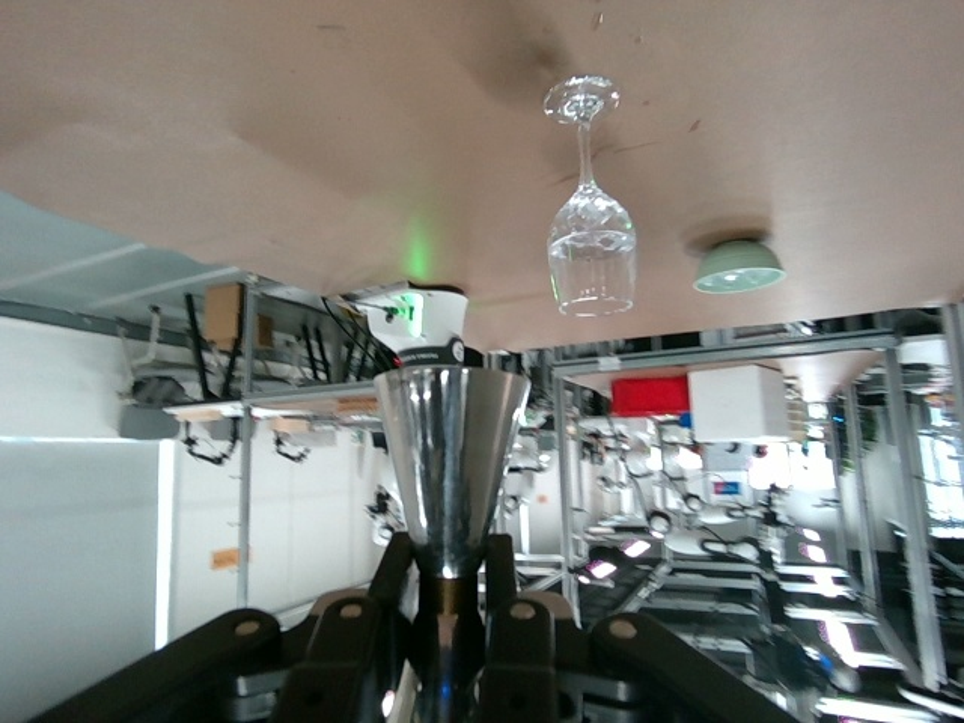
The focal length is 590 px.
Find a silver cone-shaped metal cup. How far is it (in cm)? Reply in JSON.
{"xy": [449, 417], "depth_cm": 14.1}
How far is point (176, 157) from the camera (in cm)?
60.2
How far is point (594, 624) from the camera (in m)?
0.11
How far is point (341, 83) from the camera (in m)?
0.49
